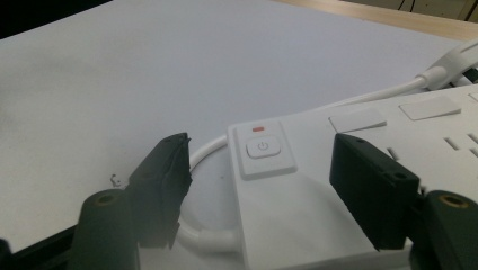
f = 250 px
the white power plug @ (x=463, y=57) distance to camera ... 161 millimetres
